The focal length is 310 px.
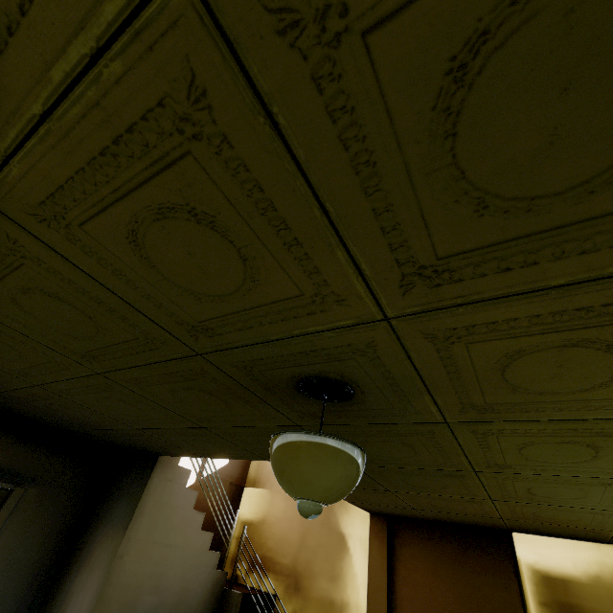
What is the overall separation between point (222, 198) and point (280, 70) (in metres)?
0.34

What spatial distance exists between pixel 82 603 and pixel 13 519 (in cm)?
127

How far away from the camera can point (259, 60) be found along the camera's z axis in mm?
585

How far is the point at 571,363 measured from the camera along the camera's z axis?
1.13 m

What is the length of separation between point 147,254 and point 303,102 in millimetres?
741

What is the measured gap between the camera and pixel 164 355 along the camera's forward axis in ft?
5.53

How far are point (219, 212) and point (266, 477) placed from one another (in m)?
6.93

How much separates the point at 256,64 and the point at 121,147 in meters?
0.42

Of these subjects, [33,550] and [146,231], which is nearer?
[146,231]

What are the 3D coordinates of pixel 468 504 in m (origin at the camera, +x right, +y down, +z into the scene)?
(1.74, 2.12, 3.28)

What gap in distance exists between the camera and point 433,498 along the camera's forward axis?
3.36 metres

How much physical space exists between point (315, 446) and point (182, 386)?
1120mm

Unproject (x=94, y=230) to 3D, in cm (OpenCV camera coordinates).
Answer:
(-70, -25, 102)

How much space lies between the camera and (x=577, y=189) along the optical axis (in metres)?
0.67

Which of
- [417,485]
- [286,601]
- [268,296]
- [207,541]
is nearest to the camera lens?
[268,296]

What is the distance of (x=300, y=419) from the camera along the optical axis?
2104 mm

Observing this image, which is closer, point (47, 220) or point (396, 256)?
point (396, 256)

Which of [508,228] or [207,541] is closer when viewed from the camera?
[508,228]

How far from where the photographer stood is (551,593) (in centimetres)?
369

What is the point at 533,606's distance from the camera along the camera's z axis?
3.70 m

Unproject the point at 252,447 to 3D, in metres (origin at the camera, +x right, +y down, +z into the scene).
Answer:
(-0.52, 1.37, 2.97)

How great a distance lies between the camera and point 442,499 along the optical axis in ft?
10.9

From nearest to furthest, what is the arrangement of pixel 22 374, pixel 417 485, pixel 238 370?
1. pixel 238 370
2. pixel 22 374
3. pixel 417 485
